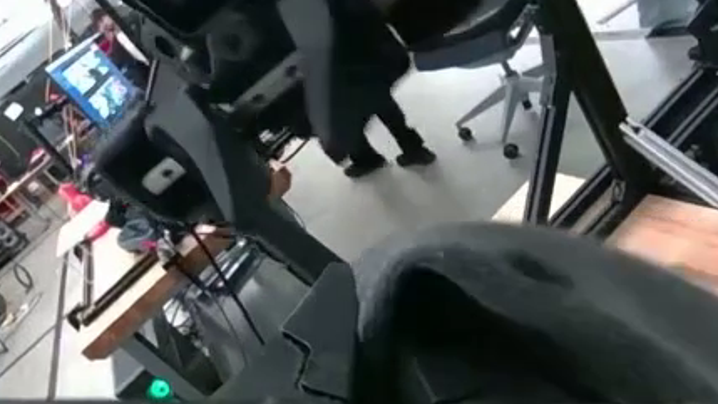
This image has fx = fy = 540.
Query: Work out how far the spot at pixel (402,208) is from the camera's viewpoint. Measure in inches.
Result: 107.7
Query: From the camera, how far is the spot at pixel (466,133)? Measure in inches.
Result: 115.8
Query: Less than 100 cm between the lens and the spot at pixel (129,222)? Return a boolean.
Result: false
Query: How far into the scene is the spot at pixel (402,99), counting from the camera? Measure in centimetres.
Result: 379.9
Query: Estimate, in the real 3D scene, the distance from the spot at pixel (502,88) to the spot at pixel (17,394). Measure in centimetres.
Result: 380.9
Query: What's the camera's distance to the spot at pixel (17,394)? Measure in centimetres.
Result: 360.9
